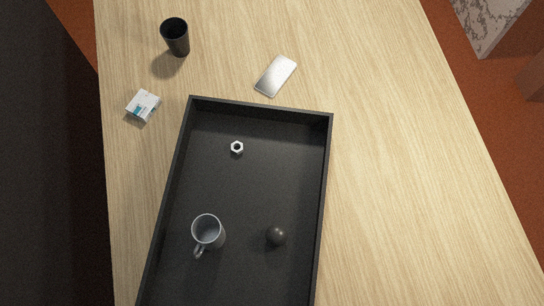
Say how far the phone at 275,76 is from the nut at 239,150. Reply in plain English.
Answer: Straight-line distance, the phone at 275,76 to the nut at 239,150: 0.26 metres.
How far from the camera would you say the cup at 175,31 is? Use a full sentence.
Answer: The picture puts the cup at 175,31 at a depth of 1.25 metres.
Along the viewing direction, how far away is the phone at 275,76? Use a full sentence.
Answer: In camera coordinates, the phone at 275,76 has a depth of 1.23 metres.
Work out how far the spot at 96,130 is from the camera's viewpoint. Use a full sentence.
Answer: Relative to the camera, the spot at 96,130 sits at a depth of 1.85 metres.
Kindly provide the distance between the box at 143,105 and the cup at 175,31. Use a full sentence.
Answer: The direct distance between the box at 143,105 and the cup at 175,31 works out to 0.25 metres.
